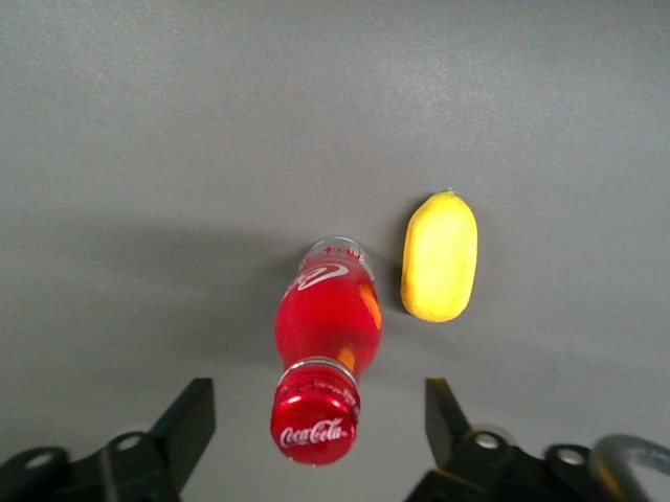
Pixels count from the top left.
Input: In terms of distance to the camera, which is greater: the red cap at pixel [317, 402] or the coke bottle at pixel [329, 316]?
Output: The coke bottle
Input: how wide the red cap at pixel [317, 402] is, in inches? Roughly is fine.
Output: Approx. 1 in
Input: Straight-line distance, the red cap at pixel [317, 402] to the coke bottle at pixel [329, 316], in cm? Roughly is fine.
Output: Approx. 5 cm
